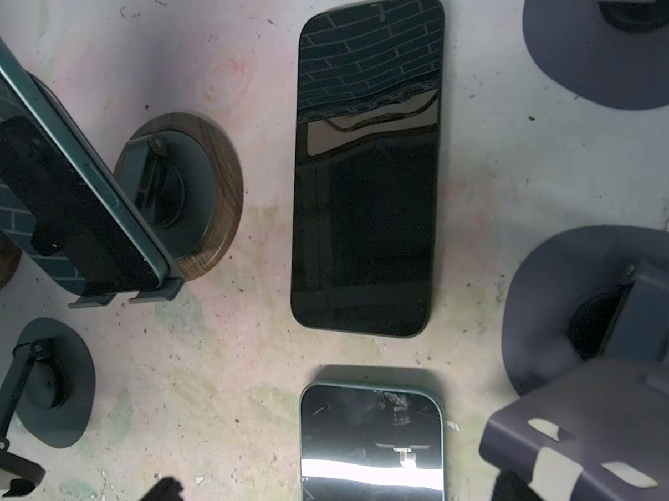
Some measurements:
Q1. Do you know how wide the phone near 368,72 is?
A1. ~71 millimeters

